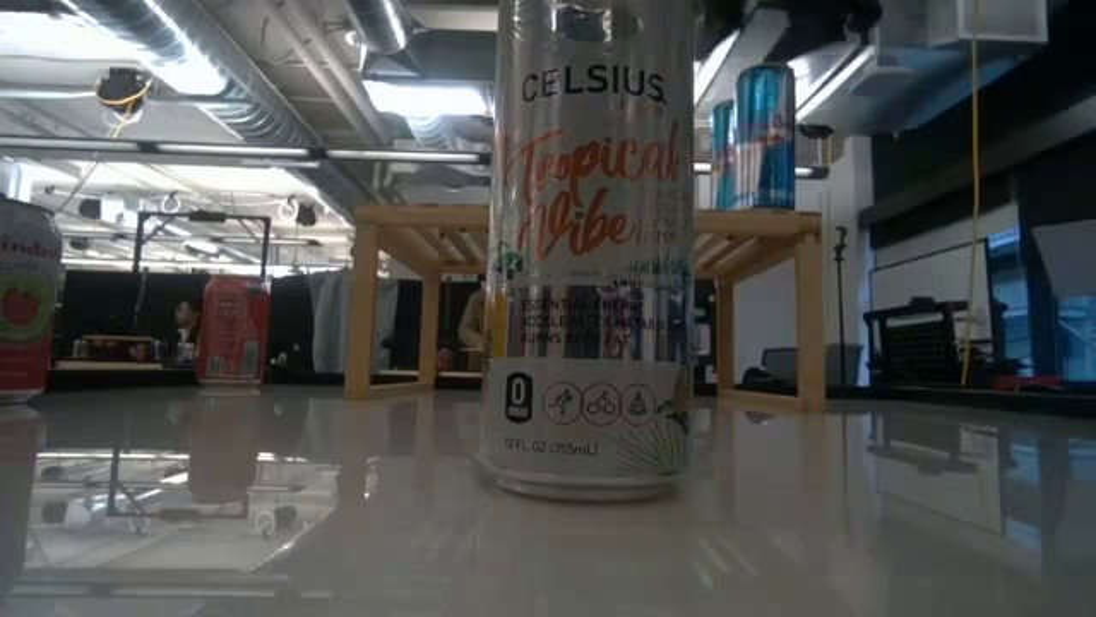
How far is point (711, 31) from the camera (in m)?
0.492
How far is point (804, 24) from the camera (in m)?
0.516
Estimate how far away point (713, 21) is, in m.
0.492
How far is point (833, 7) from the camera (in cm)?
49.5
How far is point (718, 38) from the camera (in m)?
0.495
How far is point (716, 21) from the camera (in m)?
0.478
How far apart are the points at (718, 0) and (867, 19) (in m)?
0.149
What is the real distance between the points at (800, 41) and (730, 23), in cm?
9.4
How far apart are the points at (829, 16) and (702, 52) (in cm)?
11.1
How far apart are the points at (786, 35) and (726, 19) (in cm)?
10.5
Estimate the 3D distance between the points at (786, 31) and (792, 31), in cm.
0.6
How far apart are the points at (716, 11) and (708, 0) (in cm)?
1.8
